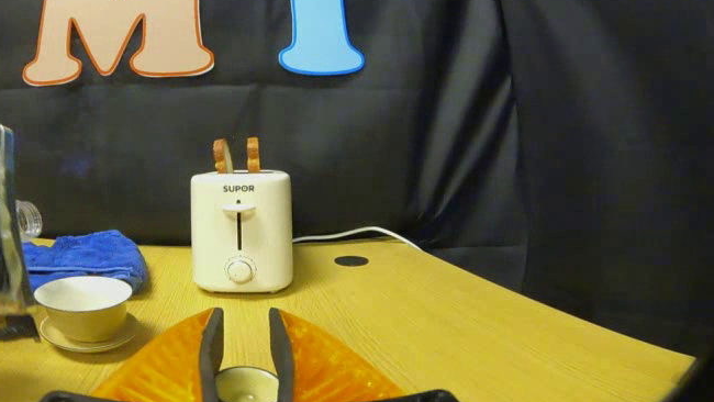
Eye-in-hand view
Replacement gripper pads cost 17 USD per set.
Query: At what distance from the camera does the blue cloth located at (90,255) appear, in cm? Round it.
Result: 38 cm
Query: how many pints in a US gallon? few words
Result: 8 US pints
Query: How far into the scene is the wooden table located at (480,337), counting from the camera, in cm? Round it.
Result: 31 cm
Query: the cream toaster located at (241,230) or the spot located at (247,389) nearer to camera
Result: the spot located at (247,389)
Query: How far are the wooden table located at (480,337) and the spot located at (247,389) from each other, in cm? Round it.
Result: 27 cm
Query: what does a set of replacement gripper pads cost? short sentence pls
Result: A set costs 17 USD.
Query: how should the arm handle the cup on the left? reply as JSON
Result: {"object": "cup", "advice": "grip it gently by the rim or sides, keep it level and don't knock the saucer"}
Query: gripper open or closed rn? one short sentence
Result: The gripper is open.
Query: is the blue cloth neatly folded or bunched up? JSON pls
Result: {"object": "blue cloth", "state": "bunched up"}
